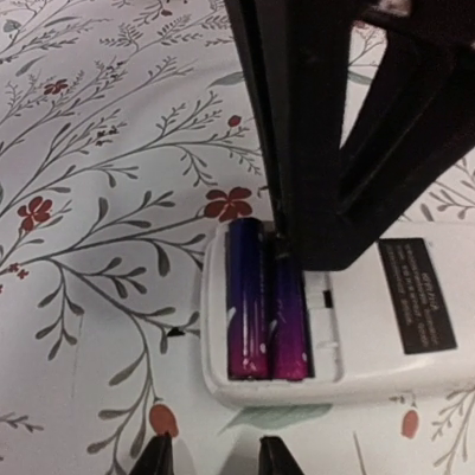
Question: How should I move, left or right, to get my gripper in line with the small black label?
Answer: right

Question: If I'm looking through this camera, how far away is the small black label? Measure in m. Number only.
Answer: 0.102

